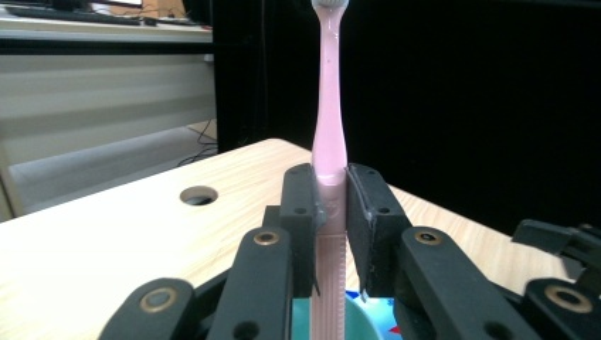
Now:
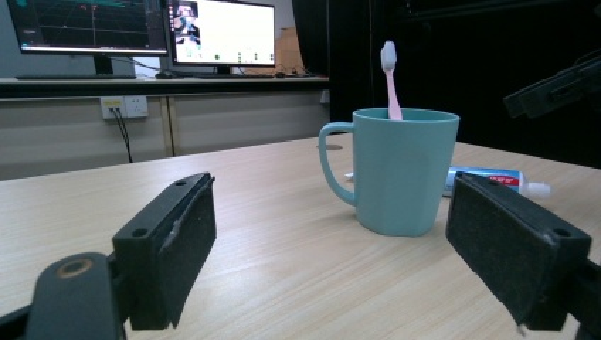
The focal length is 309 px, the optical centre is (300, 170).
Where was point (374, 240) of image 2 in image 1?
out of view
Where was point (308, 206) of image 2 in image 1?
out of view
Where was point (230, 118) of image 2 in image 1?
[76, 79]
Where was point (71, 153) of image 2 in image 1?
out of view
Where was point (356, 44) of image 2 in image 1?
[245, 0]
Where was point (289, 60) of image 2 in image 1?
[164, 1]
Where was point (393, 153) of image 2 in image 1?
out of view
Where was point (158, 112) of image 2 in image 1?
out of view
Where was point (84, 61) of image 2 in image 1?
out of view
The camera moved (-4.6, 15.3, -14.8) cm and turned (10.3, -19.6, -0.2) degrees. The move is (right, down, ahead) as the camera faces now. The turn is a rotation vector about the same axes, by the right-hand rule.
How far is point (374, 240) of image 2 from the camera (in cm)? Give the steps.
In image 1: out of view, so can't triangulate
Depth: about 26.0 cm
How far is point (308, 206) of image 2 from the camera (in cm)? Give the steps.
In image 1: out of view, so can't triangulate
Depth: about 32.2 cm
